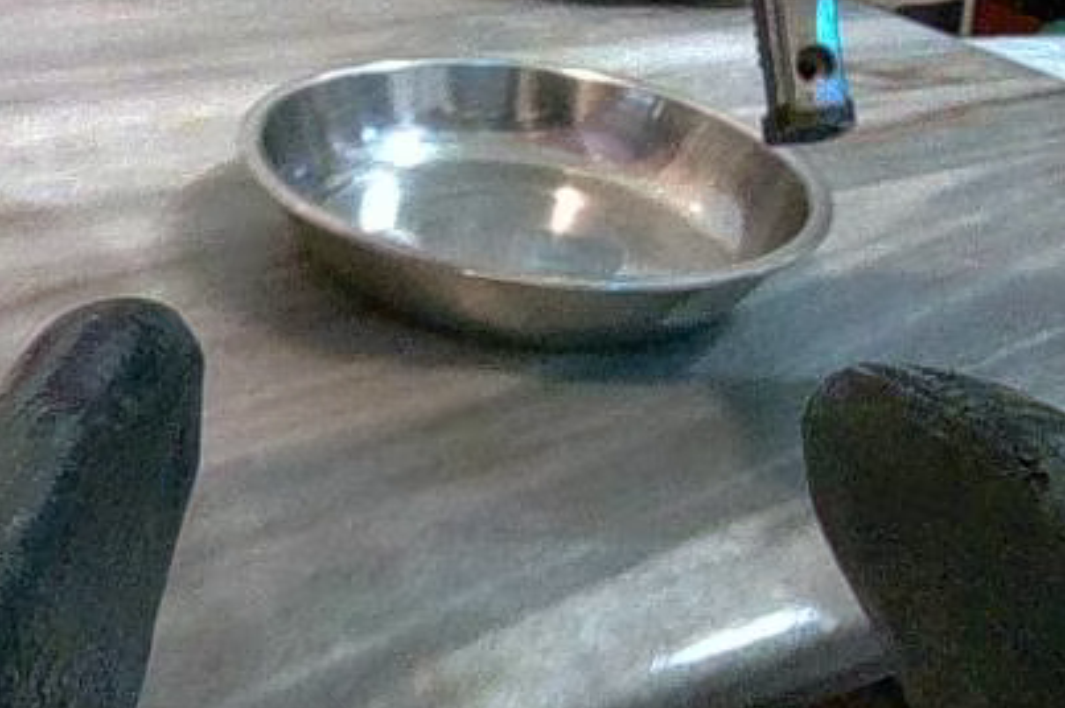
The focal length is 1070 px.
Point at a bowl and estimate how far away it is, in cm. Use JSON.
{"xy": [550, 207], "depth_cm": 30.9}
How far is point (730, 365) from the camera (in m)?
0.257
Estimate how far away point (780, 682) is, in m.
0.187
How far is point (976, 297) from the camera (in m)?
0.305
